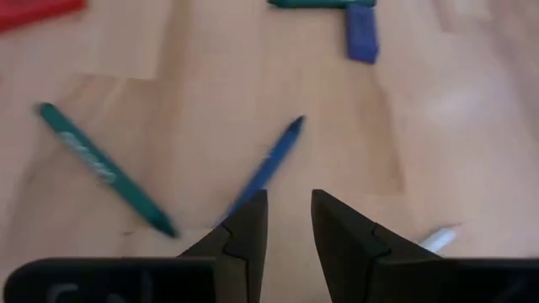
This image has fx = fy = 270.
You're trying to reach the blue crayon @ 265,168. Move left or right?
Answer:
left
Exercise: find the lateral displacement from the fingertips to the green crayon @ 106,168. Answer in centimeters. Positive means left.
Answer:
+8.1
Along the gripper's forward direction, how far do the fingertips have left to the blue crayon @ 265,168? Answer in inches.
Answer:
1.1
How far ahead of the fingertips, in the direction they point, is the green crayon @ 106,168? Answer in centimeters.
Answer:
1.3
